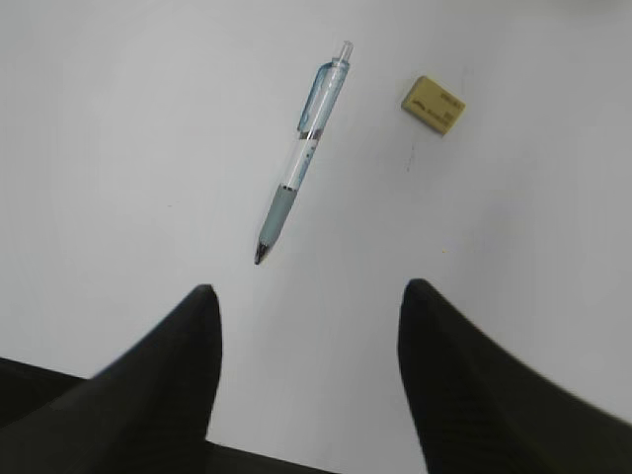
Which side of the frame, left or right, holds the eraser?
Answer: right
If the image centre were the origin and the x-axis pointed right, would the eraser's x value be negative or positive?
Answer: positive
